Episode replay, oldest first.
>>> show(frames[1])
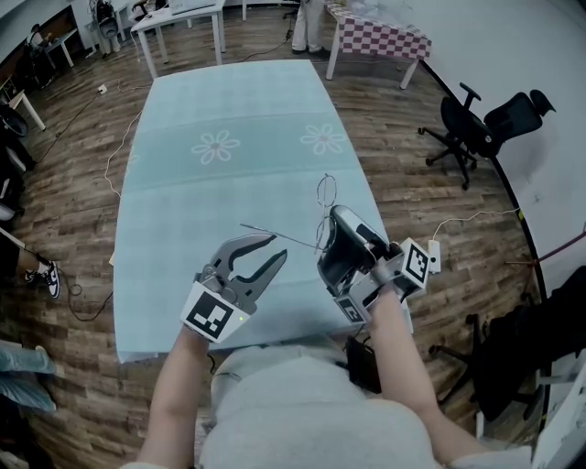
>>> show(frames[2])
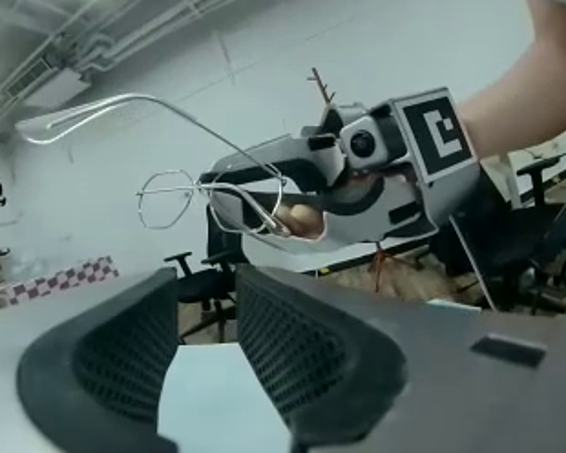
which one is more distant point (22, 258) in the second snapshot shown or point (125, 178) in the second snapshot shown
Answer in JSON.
{"result": "point (125, 178) in the second snapshot shown"}
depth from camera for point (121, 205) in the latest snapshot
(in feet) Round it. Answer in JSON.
{"result_ft": 9}
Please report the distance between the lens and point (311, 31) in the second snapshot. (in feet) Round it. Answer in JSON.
{"result_ft": 8}
